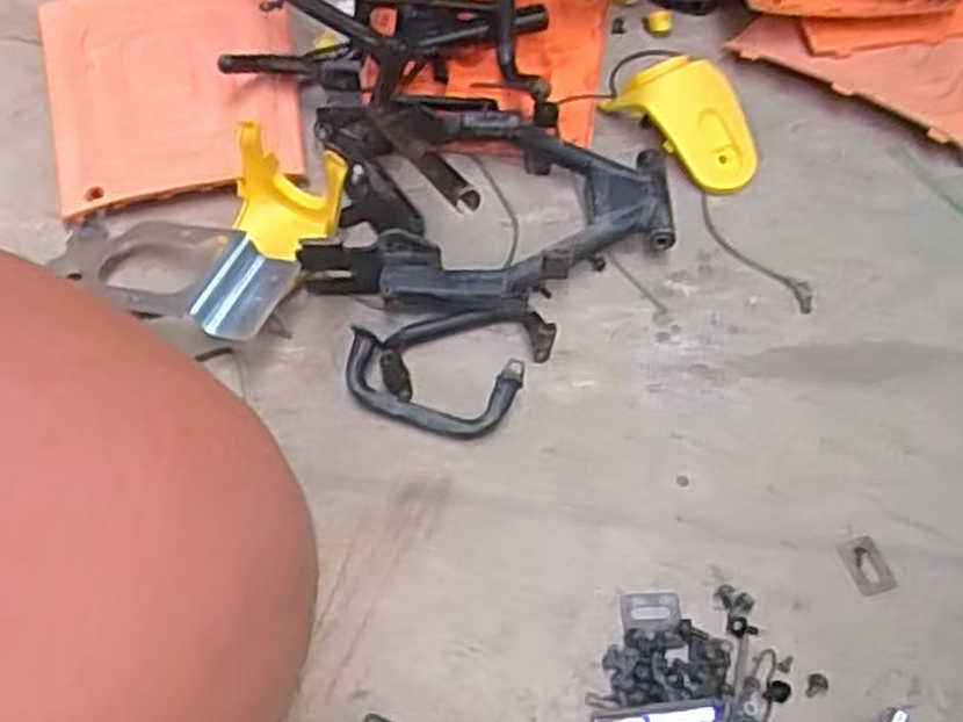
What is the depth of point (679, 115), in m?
0.900
